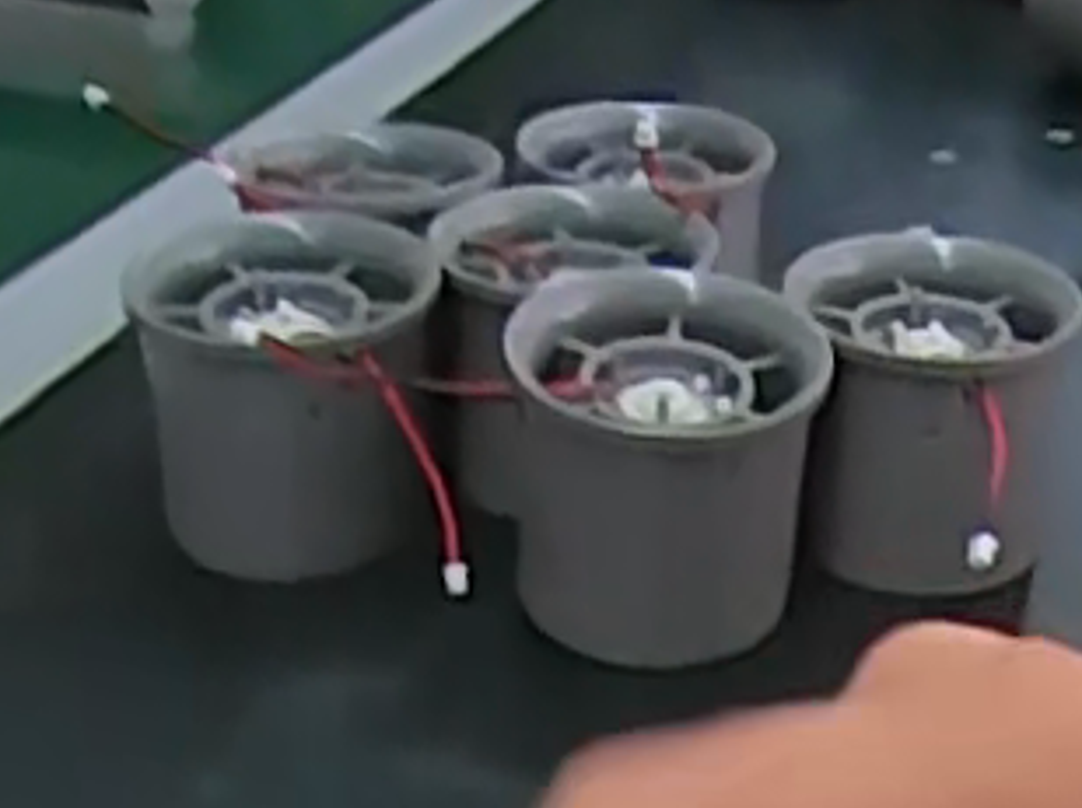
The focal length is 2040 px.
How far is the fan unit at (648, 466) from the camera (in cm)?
37.0
